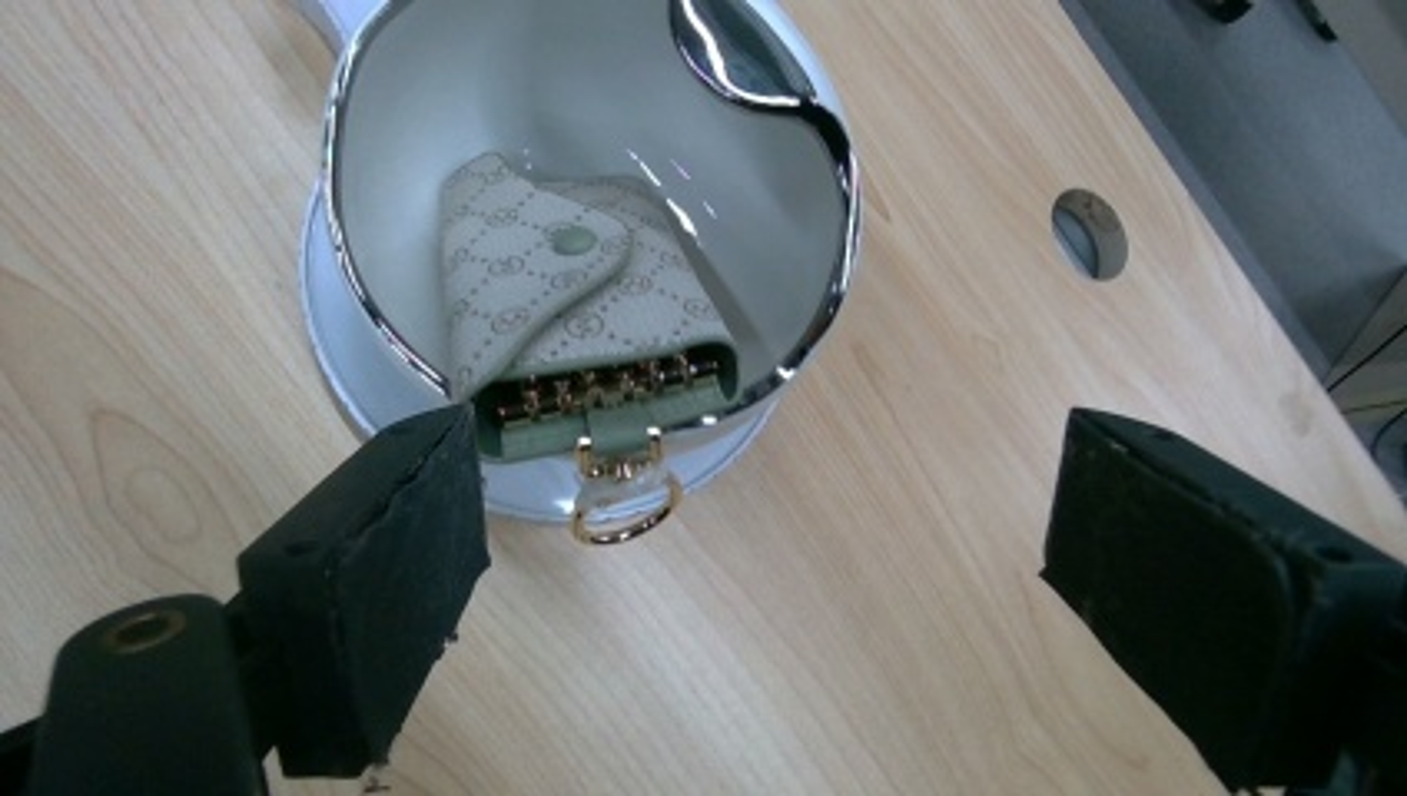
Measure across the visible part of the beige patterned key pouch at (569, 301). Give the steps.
Real size ≈ 6.0 cm
Opposite edges: (444, 310), (706, 293)
Size in the image = sqrt((706 - 444)^2 + (310 - 293)^2) = 263 px
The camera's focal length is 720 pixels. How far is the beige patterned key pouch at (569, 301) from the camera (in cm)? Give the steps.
Distance = focal length * real size / size in the image = 720 * 6.0 / 263 = 16.4 cm
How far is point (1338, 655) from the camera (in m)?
0.061
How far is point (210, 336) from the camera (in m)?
0.216
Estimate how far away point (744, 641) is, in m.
0.250
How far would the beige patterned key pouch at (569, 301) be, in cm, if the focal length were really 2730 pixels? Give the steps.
Distance = focal length * real size / size in the image = 2730 * 6.0 / 263 = 62.3 cm
